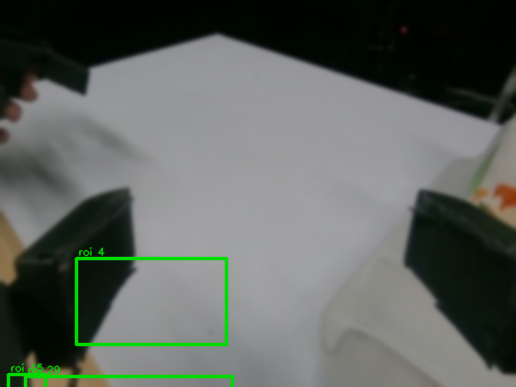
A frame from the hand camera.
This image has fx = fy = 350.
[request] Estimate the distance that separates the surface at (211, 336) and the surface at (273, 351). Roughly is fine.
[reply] 4cm
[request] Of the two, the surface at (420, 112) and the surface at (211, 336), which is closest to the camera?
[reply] The surface at (211, 336)
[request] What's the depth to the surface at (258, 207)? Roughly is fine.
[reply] 32cm
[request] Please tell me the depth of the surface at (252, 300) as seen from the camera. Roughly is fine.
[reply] 24cm
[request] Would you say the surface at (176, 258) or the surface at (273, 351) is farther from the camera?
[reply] The surface at (176, 258)
